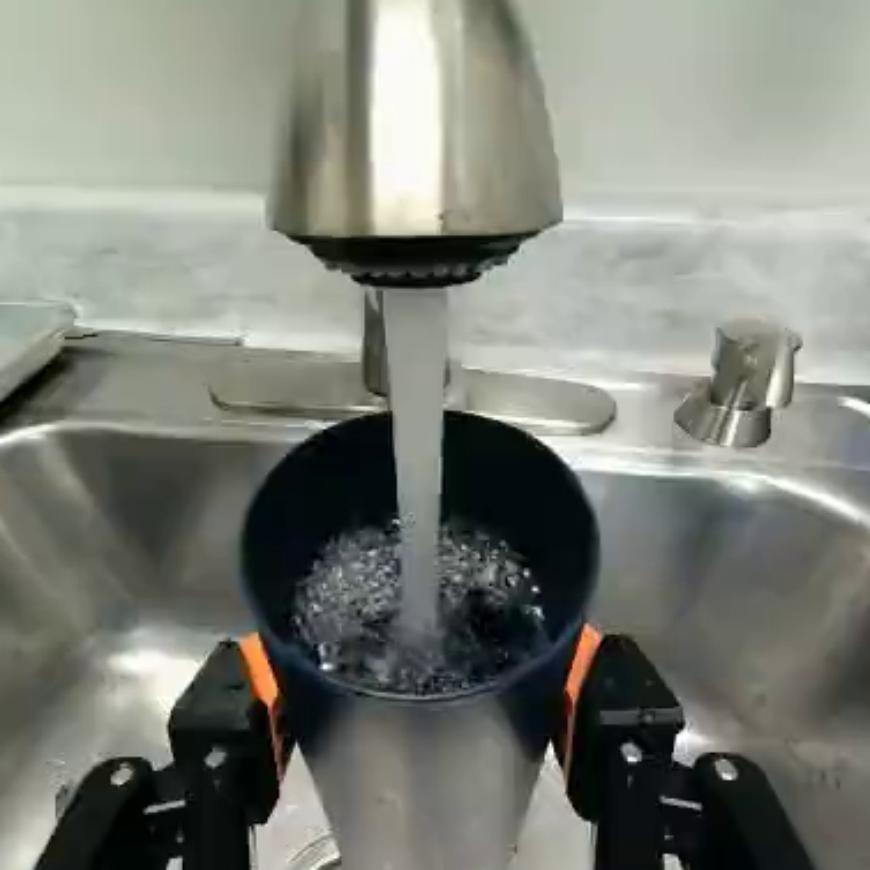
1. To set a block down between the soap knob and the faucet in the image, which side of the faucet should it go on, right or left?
Right.
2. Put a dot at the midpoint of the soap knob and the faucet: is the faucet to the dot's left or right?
Left.
